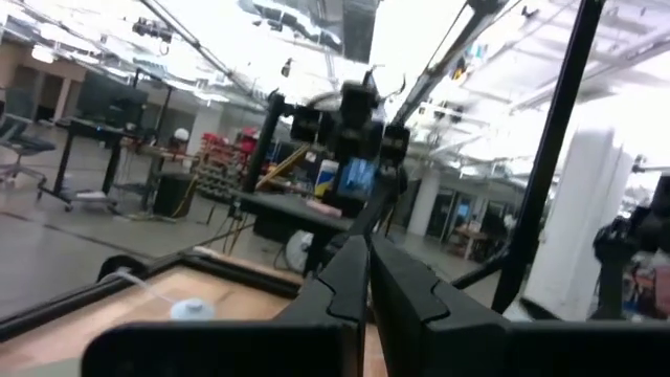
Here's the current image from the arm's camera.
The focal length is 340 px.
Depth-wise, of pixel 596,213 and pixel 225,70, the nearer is pixel 596,213.
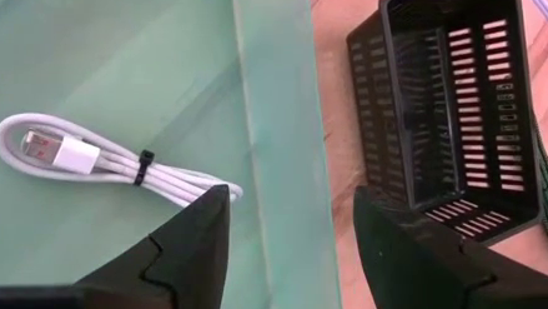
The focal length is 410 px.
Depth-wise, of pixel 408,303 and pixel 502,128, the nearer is pixel 408,303.
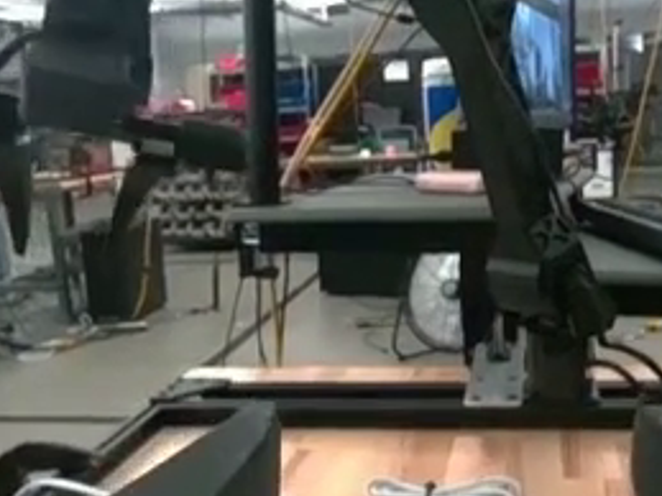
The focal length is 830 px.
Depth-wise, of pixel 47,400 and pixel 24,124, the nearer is pixel 24,124.
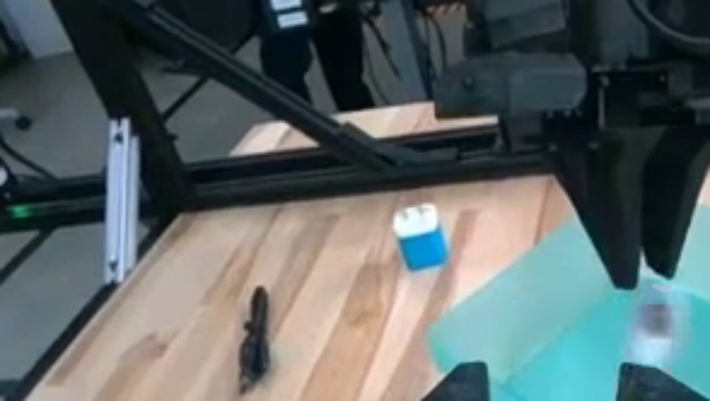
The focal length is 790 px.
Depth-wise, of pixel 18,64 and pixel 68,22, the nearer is pixel 68,22.
